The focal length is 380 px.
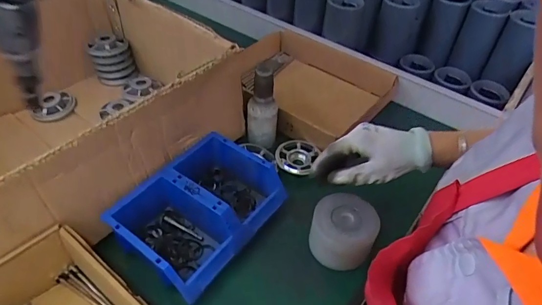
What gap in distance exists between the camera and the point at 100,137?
0.458 m

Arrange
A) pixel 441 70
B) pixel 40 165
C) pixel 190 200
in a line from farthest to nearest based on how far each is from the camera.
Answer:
pixel 441 70
pixel 190 200
pixel 40 165

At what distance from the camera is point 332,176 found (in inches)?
18.74

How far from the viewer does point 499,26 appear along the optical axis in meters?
0.852

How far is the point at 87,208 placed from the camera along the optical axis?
19.58 inches

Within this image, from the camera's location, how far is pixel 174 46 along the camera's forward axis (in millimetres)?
719

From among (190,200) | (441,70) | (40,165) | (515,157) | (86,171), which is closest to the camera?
(515,157)

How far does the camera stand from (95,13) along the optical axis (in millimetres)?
732

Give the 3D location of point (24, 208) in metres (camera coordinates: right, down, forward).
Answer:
(-0.270, 0.062, 0.422)

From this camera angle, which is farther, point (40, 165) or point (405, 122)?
point (405, 122)

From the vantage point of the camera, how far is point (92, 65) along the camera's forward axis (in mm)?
746

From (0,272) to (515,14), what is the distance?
103.1cm

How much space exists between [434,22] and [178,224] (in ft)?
2.445

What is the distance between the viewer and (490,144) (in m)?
0.310

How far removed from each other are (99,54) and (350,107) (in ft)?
1.691

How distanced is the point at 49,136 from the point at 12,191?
384 millimetres

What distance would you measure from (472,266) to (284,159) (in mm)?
430

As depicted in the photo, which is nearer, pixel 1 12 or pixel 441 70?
pixel 1 12

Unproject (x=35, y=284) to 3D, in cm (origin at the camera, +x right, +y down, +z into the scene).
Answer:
(-28.2, 15.9, 46.2)

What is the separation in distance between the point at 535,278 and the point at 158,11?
2.143ft

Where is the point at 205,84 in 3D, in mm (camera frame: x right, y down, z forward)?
(-97, -101, 568)

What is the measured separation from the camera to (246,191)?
626 mm
